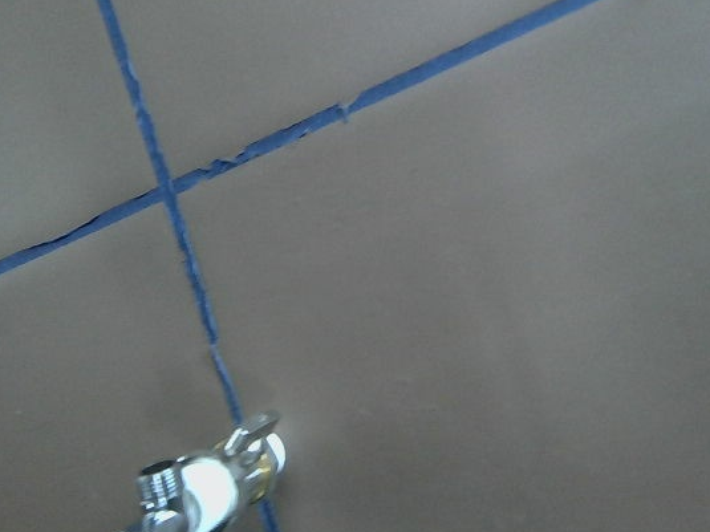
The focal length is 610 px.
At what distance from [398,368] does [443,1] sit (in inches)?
8.53

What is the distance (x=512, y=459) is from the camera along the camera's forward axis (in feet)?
1.120

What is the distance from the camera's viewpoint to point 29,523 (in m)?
0.416

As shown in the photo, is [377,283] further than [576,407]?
Yes

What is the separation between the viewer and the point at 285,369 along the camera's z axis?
0.375m

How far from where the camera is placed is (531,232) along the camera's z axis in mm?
343

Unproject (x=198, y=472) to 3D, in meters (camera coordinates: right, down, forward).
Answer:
(-0.073, 0.097, 0.287)

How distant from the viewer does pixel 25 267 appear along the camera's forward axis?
0.424 meters

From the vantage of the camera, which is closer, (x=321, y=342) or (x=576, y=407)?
(x=576, y=407)

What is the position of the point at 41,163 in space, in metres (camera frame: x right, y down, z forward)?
(-0.217, -0.071, 0.424)

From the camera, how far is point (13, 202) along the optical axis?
0.428 metres

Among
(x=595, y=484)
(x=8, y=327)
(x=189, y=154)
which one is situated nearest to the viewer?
(x=595, y=484)

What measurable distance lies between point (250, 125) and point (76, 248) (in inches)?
5.79

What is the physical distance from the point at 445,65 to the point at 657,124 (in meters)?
0.121

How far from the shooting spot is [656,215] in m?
0.328

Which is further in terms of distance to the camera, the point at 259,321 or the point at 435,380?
the point at 259,321

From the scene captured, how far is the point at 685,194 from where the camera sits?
0.324 m

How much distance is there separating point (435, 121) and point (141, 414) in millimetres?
262

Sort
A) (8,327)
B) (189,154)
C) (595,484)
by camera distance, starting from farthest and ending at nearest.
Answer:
(8,327) → (189,154) → (595,484)

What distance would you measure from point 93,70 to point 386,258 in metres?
0.241

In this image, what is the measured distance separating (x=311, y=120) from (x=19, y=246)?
22.5 centimetres

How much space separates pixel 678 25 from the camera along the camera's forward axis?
327 millimetres

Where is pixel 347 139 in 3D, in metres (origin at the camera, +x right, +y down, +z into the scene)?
(-0.005, -0.076, 0.371)
